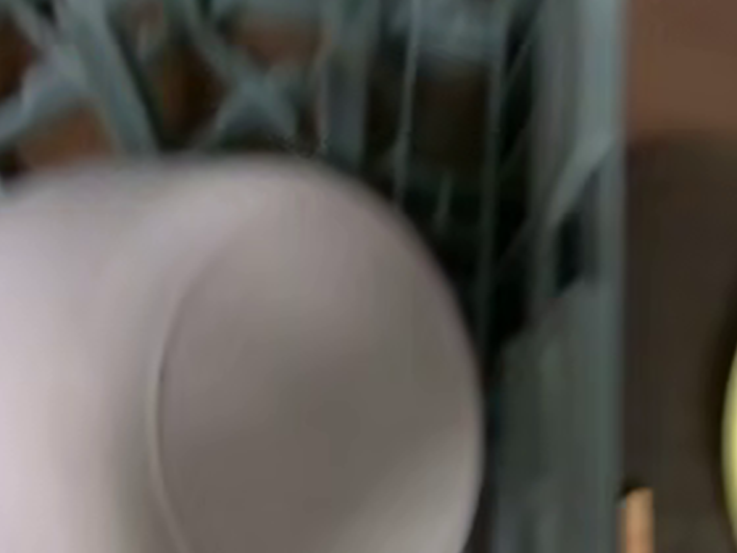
Between the white bowl seen at (172,427) and the spot at pixel (414,22), the distance is 189 millimeters.
From the viewpoint of this photo, the spot at pixel (509,356) is 213 millimeters away.
Relative to the camera, the white bowl seen at (172,427) sits at a depth of 135 millimeters.
The vector from the spot at pixel (30,454) to the spot at pixel (125,504) has a length of 16 millimeters.
The scene depth at the spot at pixel (214,535) is 135 millimeters.
